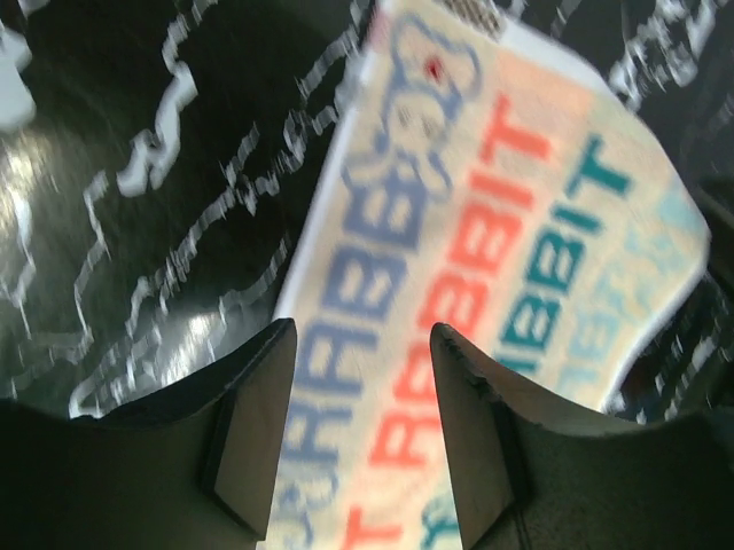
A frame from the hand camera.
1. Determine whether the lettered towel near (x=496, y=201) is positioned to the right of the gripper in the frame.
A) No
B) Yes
B
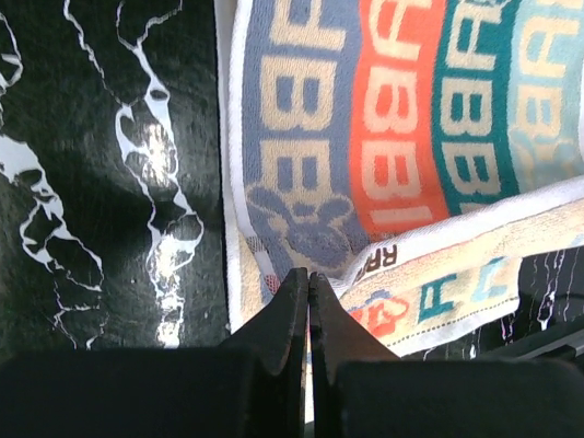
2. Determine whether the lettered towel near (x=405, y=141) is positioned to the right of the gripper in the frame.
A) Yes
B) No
A
